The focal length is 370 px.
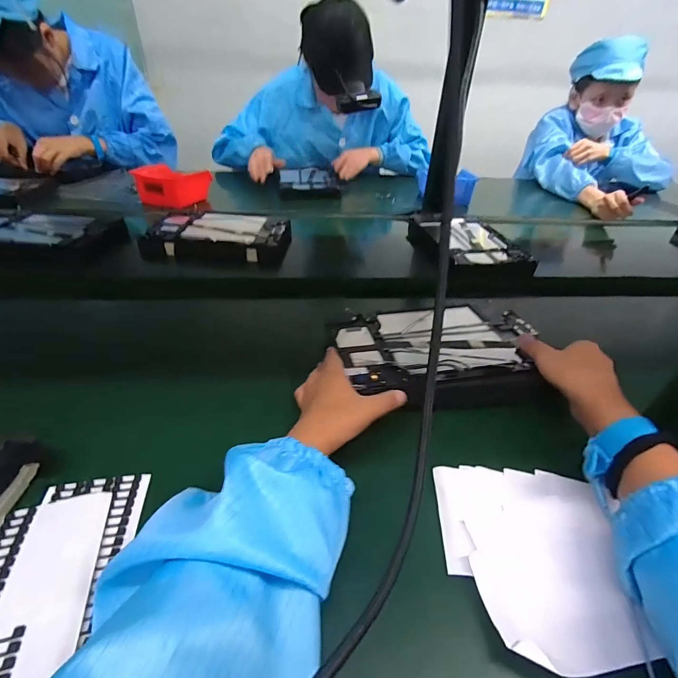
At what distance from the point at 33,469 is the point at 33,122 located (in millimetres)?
1126

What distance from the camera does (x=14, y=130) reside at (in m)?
0.907

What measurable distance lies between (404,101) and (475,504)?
1091 mm

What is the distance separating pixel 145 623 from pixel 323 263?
43.35 inches

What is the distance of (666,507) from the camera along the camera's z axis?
0.685 feet

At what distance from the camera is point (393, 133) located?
1.056 meters

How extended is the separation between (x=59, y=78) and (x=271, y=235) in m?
0.750

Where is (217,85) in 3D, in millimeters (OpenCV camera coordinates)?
(-594, -1239, 1797)

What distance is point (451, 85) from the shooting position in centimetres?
69.4

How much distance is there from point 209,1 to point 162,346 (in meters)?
1.861

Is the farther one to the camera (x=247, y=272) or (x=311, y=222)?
(x=311, y=222)

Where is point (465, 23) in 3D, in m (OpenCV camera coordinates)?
(0.219, -0.547, 0.636)

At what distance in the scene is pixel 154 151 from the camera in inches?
42.32

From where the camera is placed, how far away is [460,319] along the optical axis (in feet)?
1.543

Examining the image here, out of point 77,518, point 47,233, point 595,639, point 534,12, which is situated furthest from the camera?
point 534,12

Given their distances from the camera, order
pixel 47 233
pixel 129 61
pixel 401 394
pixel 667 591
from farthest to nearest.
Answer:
pixel 129 61, pixel 47 233, pixel 401 394, pixel 667 591

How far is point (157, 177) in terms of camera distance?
0.767 metres

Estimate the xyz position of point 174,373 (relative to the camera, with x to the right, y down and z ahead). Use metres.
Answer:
(-0.237, 0.050, 0.529)

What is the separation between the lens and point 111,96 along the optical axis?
3.290 feet

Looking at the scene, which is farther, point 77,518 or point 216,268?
point 216,268

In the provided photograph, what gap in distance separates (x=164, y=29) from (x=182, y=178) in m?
1.309

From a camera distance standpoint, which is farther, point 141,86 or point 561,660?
point 141,86

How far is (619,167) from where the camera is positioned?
40.38 inches
